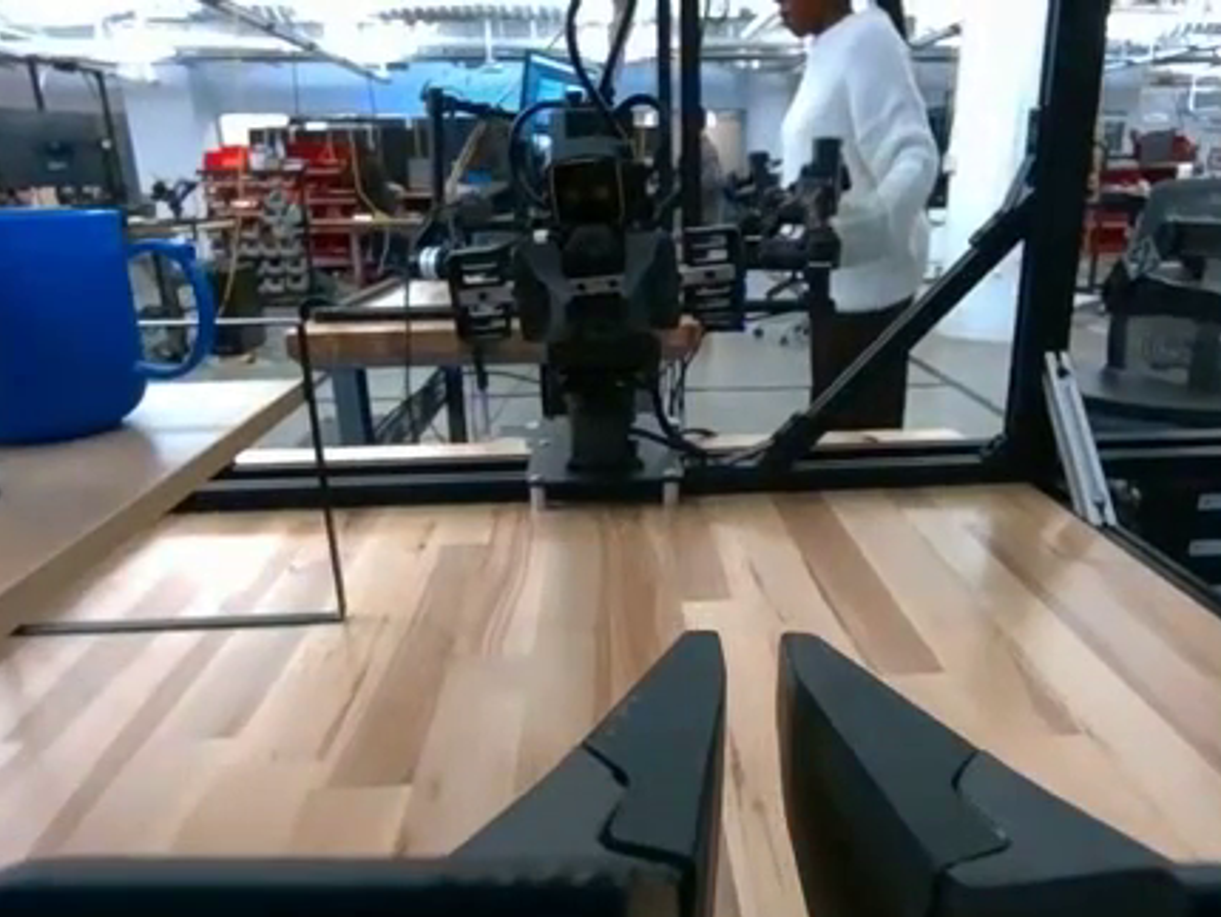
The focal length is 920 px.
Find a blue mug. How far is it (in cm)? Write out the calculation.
Location: (63, 370)
Edge pixels: (75, 211), (100, 431)
Size in pixels = sqrt((100 - 75)^2 + (431 - 211)^2) = 221 px
Physical size: about 9.2 cm
Distance from the camera = focal length * physical size / size in pixels = 920 * 9.2 / 221 = 38.3 cm
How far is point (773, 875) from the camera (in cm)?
35.8
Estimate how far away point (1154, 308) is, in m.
0.942
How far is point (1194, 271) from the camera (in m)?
0.924
